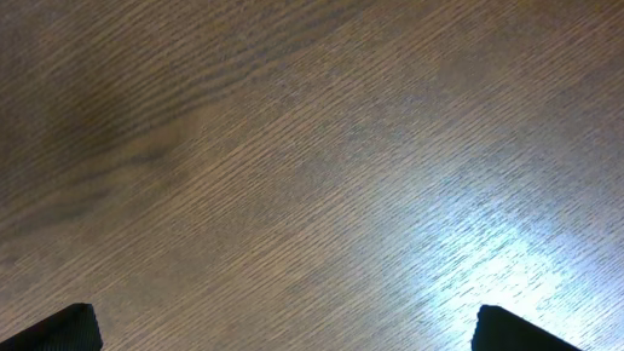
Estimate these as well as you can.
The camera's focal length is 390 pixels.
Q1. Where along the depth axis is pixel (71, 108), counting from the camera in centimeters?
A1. around 19.1cm

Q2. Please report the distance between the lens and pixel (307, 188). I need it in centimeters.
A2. around 21.1cm

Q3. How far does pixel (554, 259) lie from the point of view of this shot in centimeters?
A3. around 23.3cm

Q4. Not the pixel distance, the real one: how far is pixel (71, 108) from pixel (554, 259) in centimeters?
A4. around 27.7cm

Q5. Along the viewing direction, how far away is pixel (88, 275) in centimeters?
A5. around 19.8cm

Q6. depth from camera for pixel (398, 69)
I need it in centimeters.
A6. around 21.3cm

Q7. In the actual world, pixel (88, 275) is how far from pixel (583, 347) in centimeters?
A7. around 28.4cm

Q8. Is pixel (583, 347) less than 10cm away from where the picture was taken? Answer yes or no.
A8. no

